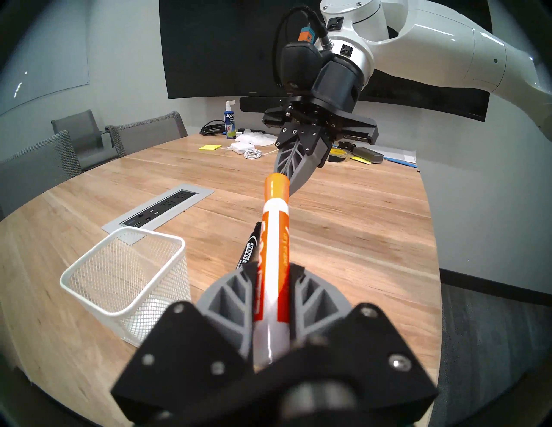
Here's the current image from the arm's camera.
Between the spot at (276, 187) and the surface at (253, 198), how far is it? Answer in cm. No need to be exact. Reply in plain English. -> Around 38 cm.
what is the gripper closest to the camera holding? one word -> marker
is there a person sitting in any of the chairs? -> no, nobody's there
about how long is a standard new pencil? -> a new pencil is about 19 cm long, or roughly 7.5 inches.
Give me the range from the camera to the spot at (276, 187). Answer in cm. No need to be exact. Reply in plain English. -> The spot at (276, 187) sits about 14 cm away.
Compare the depth of the surface at (253, 198) and the surface at (253, 181); which is closer to the camera? Reply in plain English. -> I'd say the surface at (253, 198).
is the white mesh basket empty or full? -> it's empty
